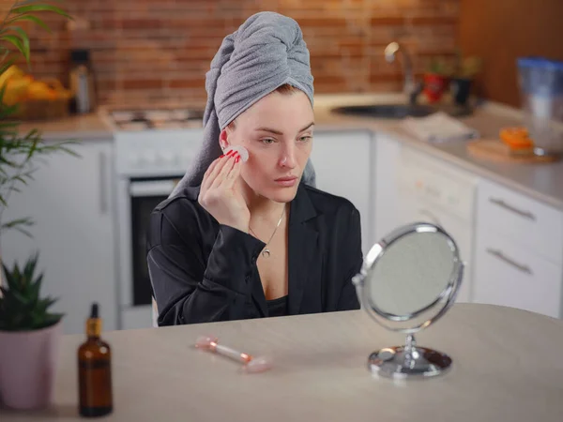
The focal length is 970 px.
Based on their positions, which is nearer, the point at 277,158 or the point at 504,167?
the point at 277,158

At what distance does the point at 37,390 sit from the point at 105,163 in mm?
2714

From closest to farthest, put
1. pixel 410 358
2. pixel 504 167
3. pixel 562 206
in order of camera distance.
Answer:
1. pixel 410 358
2. pixel 562 206
3. pixel 504 167

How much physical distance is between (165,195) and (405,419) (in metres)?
2.87

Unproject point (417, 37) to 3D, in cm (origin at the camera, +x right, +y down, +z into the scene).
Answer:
(71, -91, 509)

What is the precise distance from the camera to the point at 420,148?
3893 millimetres

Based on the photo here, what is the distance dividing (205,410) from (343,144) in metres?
2.98

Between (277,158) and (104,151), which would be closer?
(277,158)

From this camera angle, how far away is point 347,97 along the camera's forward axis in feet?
16.5

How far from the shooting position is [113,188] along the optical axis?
162 inches

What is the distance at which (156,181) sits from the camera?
4117mm

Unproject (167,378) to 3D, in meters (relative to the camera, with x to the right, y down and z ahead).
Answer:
(-0.18, 0.27, 1.53)

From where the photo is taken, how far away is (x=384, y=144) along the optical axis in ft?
14.0

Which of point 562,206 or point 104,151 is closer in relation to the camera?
point 562,206

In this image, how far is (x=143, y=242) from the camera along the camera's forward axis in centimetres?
419

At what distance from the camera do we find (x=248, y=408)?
4.66ft

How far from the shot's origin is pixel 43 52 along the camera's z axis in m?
4.61

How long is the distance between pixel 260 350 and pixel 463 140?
2.50m

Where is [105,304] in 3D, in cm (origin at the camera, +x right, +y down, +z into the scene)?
(-77, 41, 420)

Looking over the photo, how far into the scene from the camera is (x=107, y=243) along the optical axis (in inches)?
164

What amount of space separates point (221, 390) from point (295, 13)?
3.62 meters

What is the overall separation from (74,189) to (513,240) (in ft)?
6.03

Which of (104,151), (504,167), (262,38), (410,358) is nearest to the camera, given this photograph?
(410,358)
